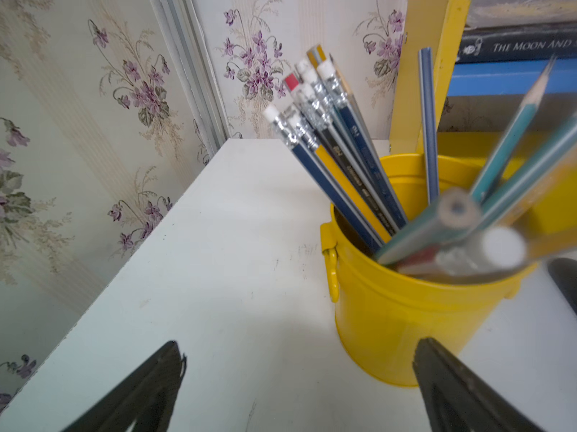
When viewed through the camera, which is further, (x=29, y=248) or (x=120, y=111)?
(x=120, y=111)

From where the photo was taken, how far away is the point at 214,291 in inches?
9.45

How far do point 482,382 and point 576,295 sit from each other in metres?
0.199

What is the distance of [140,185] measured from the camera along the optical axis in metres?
0.367

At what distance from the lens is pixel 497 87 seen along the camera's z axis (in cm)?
15.1

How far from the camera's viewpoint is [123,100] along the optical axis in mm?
334

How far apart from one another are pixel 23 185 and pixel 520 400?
437 millimetres

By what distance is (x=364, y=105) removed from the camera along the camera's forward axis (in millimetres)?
402

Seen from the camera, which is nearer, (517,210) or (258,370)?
(517,210)

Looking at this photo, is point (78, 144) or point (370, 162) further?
point (78, 144)

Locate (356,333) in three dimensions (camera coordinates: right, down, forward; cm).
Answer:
(4.3, 6.9, 15.0)

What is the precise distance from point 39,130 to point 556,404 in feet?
1.543

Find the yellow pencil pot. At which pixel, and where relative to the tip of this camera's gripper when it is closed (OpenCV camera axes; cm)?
[390, 317], offset (4.4, -0.4, 1.9)

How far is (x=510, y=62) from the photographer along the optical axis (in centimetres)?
15.4

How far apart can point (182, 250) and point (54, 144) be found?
0.543ft

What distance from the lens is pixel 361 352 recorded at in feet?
0.523

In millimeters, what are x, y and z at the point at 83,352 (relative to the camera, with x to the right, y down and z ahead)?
(-175, 110, 219)

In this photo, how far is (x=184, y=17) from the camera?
0.374 m
